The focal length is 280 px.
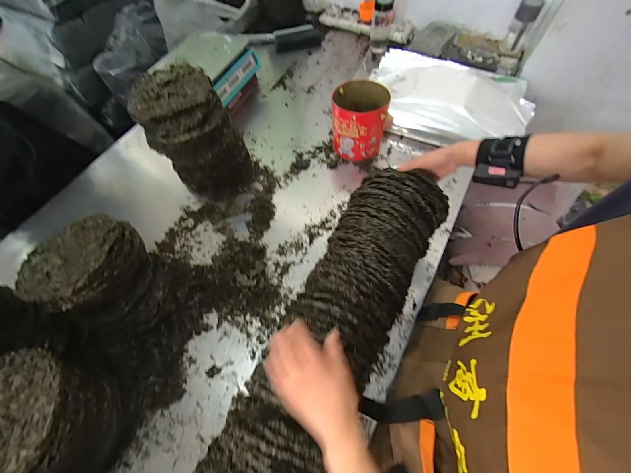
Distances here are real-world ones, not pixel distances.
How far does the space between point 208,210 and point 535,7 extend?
4.872 ft

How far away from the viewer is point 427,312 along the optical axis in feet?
1.850

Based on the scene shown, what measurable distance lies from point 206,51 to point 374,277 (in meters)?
0.941

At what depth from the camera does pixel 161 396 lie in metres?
0.628

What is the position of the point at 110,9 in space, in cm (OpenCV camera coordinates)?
(-108.6, -120.2, 146.1)

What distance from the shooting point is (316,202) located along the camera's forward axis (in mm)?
874

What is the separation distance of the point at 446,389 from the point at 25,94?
1.664 metres

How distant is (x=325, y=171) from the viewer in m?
0.938

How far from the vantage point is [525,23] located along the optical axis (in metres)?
1.104

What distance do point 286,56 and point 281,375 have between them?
1.330 metres

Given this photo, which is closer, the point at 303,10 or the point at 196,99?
the point at 196,99

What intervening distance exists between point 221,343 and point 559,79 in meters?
1.469

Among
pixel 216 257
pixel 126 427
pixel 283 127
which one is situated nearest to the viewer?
pixel 126 427

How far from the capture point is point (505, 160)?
0.513 meters

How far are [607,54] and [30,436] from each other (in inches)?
70.52

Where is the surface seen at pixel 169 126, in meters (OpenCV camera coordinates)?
(-0.346, -0.262, 0.654)

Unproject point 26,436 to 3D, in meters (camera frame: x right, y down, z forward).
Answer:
(-0.440, 0.305, 0.421)

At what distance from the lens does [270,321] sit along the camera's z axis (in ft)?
2.310

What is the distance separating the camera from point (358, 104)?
905 mm

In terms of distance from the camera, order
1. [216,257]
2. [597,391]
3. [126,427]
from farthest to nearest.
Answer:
[216,257] > [126,427] > [597,391]

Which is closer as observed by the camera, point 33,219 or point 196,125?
point 196,125

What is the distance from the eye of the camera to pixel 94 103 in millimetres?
1592

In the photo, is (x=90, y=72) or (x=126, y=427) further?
(x=90, y=72)
